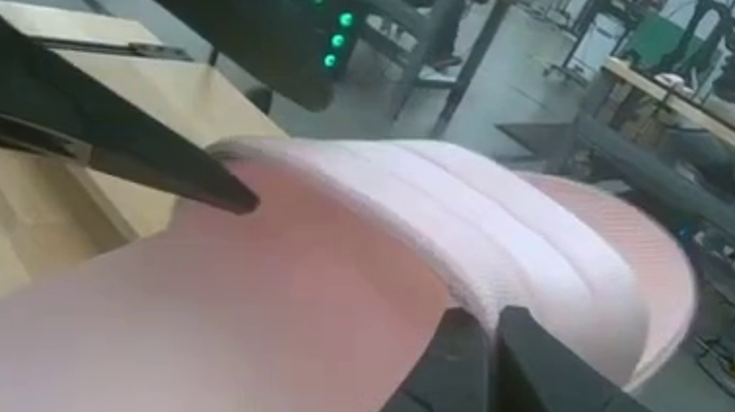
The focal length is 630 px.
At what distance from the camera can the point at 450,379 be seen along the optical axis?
0.08 m

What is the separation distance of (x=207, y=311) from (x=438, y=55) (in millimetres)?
3648

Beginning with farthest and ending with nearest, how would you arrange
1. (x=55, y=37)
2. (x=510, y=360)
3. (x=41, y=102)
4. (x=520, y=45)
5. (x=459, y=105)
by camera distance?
(x=520, y=45)
(x=459, y=105)
(x=55, y=37)
(x=41, y=102)
(x=510, y=360)

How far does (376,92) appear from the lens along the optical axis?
3.77 metres

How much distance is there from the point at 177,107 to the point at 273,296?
0.41 meters

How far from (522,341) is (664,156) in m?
3.70

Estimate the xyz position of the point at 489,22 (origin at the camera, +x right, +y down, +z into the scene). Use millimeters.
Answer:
(733, -1096, 3804)

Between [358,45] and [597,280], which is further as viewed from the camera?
[358,45]

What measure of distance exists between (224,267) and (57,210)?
30.7 cm

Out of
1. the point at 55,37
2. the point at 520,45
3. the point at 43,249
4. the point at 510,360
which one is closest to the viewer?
the point at 510,360

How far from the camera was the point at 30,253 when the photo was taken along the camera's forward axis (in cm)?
39.3

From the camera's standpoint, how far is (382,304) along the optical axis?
0.544ft

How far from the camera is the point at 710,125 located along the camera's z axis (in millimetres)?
2782

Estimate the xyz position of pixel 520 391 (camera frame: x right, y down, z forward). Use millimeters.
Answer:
(18, 22, 74)

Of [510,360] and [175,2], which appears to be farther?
[175,2]

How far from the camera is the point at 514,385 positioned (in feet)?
0.25

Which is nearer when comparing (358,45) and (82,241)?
(82,241)

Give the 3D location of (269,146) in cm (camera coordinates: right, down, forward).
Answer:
(-2.3, -1.4, 15.7)

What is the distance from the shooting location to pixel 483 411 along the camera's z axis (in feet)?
0.23

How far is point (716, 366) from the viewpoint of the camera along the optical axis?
2.69 m

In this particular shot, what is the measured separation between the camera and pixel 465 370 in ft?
0.27

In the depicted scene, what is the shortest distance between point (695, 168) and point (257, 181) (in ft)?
12.36

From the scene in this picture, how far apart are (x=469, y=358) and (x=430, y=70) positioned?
379.9 centimetres
